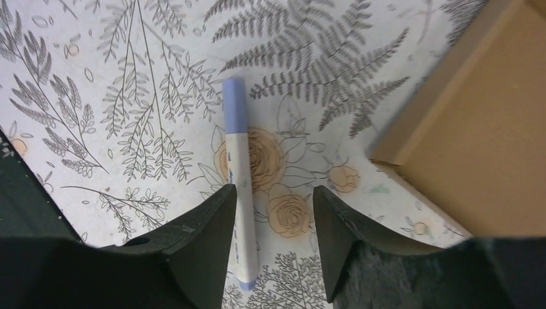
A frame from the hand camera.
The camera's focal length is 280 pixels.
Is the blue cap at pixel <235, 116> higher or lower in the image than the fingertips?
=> higher
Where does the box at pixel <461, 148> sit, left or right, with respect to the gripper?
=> right
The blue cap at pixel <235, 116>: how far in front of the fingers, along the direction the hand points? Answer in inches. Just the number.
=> 1.4
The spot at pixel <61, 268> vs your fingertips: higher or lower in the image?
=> lower
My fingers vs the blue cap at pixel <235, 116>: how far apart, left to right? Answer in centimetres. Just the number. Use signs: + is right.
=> -2.2
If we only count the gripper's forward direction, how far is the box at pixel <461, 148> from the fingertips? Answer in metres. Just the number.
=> 0.029
